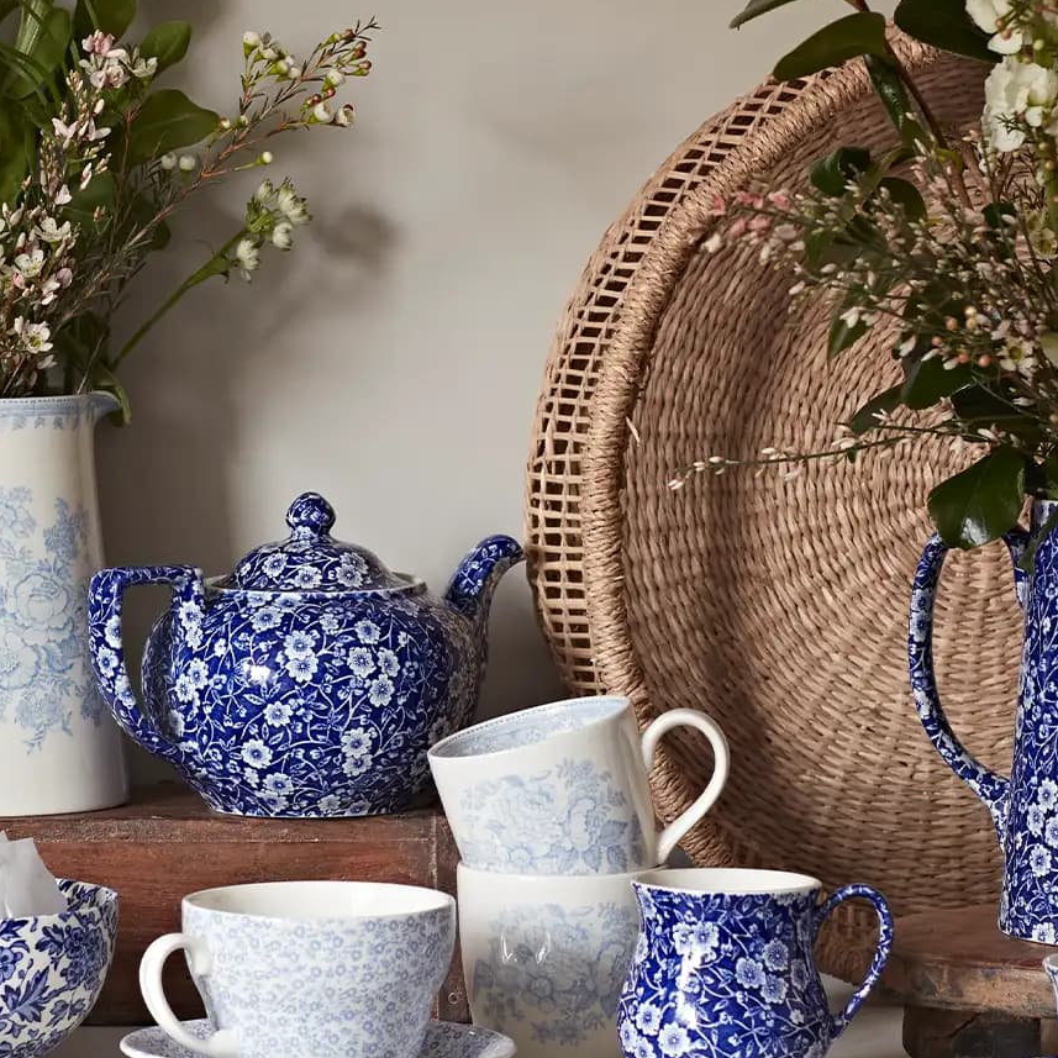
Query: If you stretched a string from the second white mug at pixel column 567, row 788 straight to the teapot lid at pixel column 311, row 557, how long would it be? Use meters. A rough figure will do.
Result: I get 0.2 meters.
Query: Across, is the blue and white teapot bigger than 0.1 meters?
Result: yes
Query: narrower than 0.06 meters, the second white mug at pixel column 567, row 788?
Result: no
